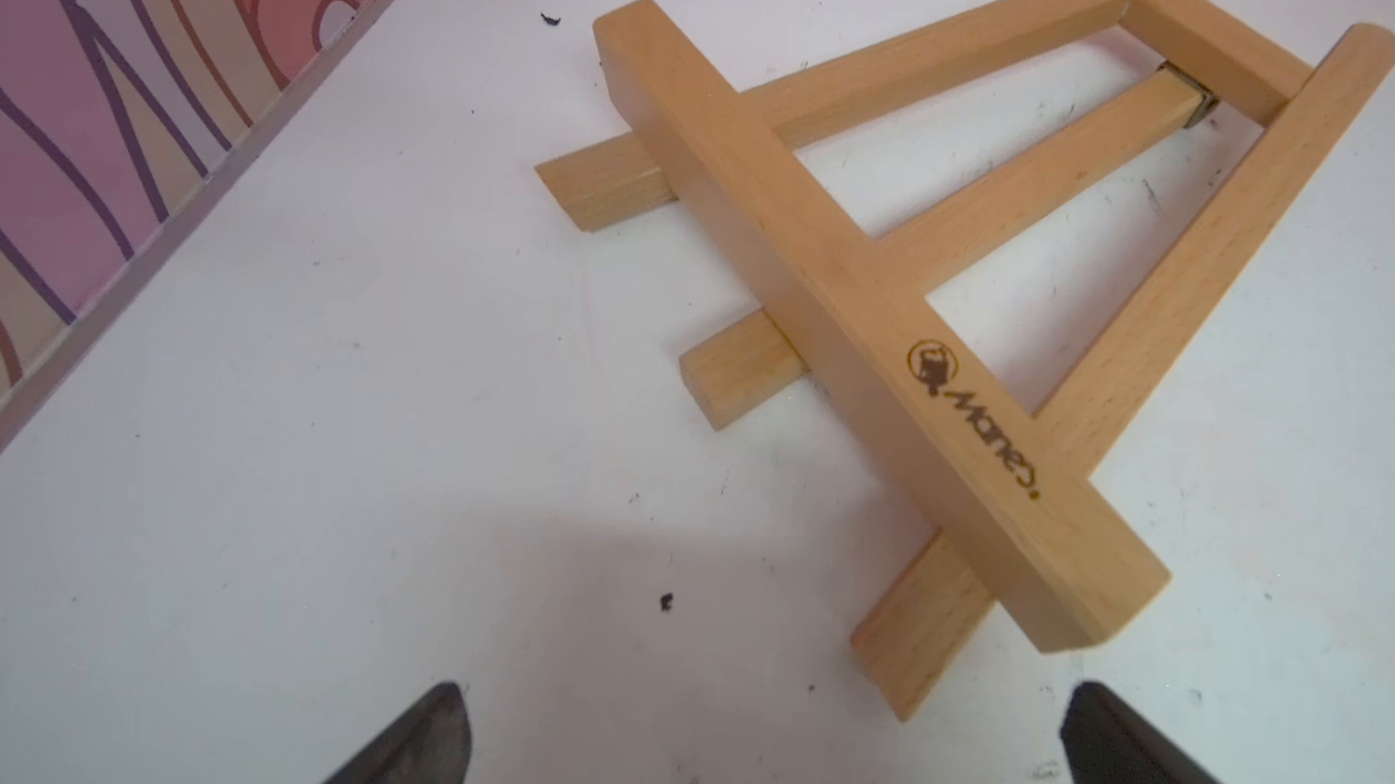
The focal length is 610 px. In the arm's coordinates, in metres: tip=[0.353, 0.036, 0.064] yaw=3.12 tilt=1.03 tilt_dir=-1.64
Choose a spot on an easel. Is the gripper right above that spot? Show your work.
Easel: pixel (1039, 548)
Going straight down, the gripper lands at: (749, 739)
Error right in the picture ≈ 0.052 m
Error up in the picture ≈ 0.027 m
Picture right, in the arm's axes = (cos(yaw), sin(yaw)) = (cos(3.12), sin(3.12)) = (-1.000, 0.022)
Picture up, in the arm's axes = (-sin(yaw), cos(yaw)) = (-0.022, -1.000)
Move = error right · picture right + error up · picture up = 0.052 · (-1.000, 0.022) + 0.027 · (-0.022, -1.000) = (-0.053, -0.026) m
Target = tip + move = (0.353, 0.036) + (-0.053, -0.026) = (0.300, 0.010) m
Length of the move = √((-0.053)² + (-0.026)²) = 0.059 m
Lined up (within 0.02 m)? 0.059 ≥ 0.02, so no
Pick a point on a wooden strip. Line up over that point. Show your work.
Wooden strip: pixel (929, 612)
Going straight down, the gripper lands at: (749, 739)
Error right in the picture ≈ 0.039 m
Error up in the picture ≈ 0.022 m
Picture right, in the arm's axes = (cos(yaw), sin(yaw)) = (cos(3.12), sin(3.12)) = (-1.000, 0.022)
Picture up, in the arm's axes = (-sin(yaw), cos(yaw)) = (-0.022, -1.000)
Move = error right · picture right + error up · picture up = 0.039 · (-1.000, 0.022) + 0.022 · (-0.022, -1.000) = (-0.039, -0.021) m
Target = tip + move = (0.353, 0.036) + (-0.039, -0.021) = (0.314, 0.015) m
Length of the move = √((-0.039)² + (-0.021)²) = 0.044 m
Lined up before moving (within 0.02 m)? 0.044 ≥ 0.02, so no
